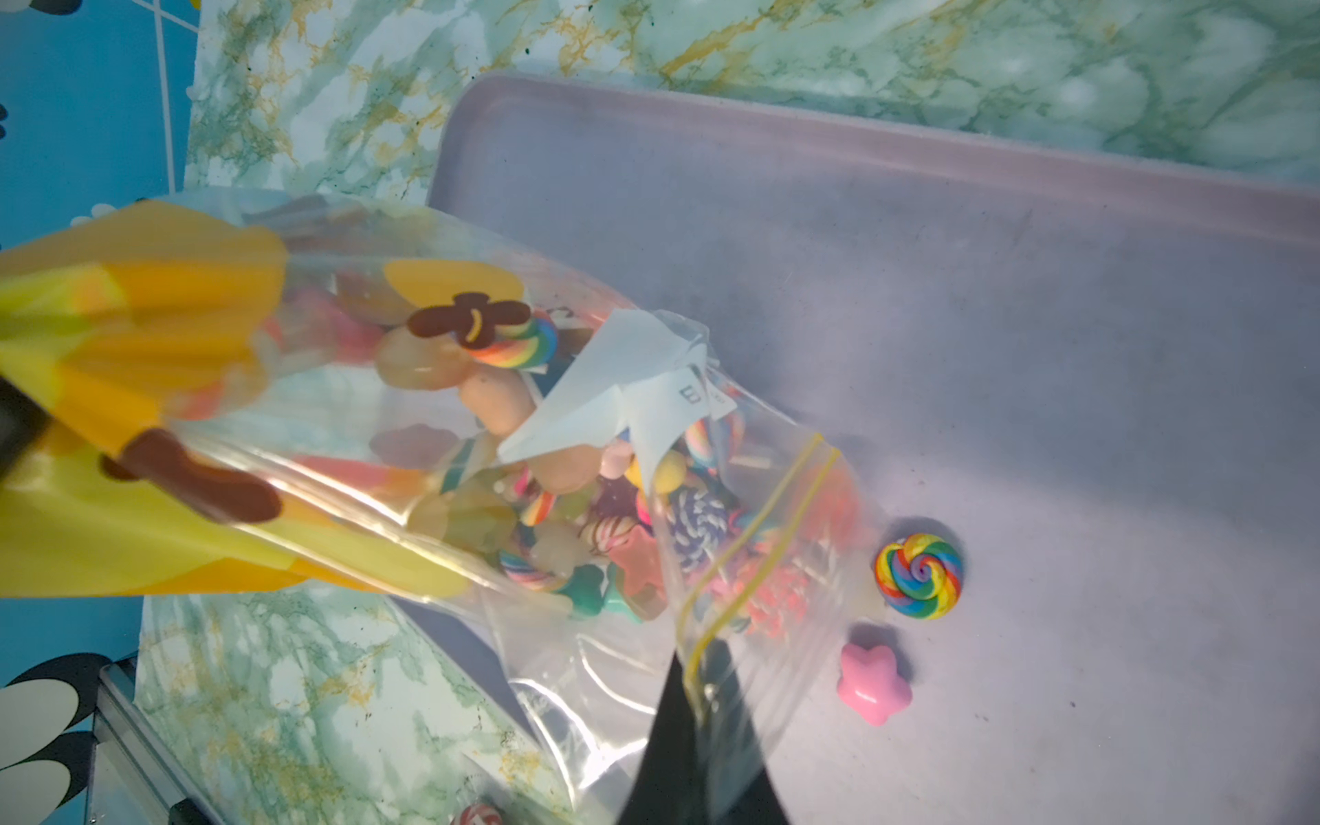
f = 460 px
- Give a pixel on the tray, and its distance along the optical axis in mm.
- column 1002, row 321, 148 mm
- From this vantage point, how far off is the rainbow swirl candy at column 919, row 575 in mm?
- 150 mm.
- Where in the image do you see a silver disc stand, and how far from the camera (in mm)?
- Not in the image.
